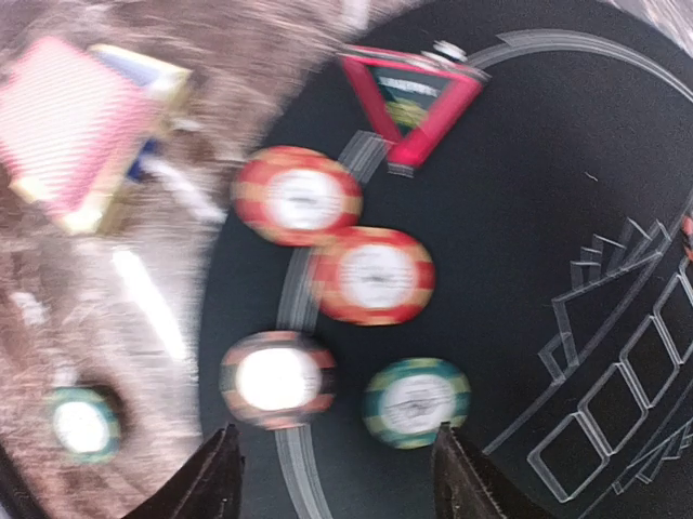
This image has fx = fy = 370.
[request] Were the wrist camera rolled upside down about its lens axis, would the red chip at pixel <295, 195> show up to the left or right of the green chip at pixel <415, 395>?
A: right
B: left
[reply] A: right
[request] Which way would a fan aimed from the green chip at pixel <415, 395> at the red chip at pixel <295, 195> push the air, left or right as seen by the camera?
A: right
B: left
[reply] B: left
